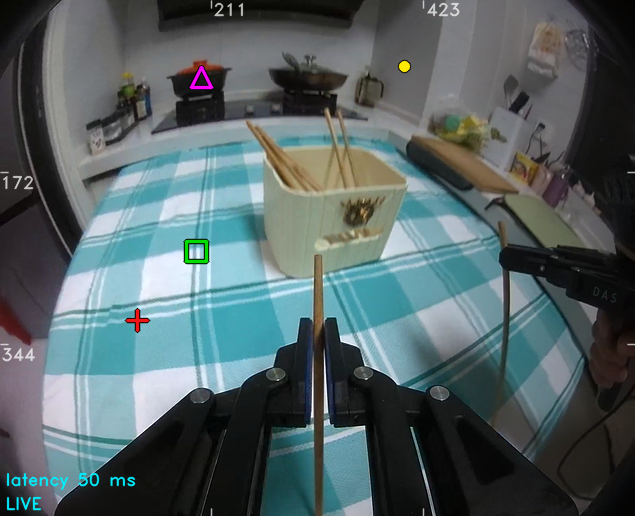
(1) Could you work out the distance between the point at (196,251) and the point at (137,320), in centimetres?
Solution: 13.0 centimeters.
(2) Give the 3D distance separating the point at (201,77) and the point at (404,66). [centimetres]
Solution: 85.2 centimeters.
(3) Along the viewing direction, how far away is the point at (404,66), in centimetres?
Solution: 78.2 centimeters.
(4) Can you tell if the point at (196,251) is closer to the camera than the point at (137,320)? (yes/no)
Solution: No.
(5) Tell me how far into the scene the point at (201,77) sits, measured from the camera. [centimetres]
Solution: 58.7 centimeters.
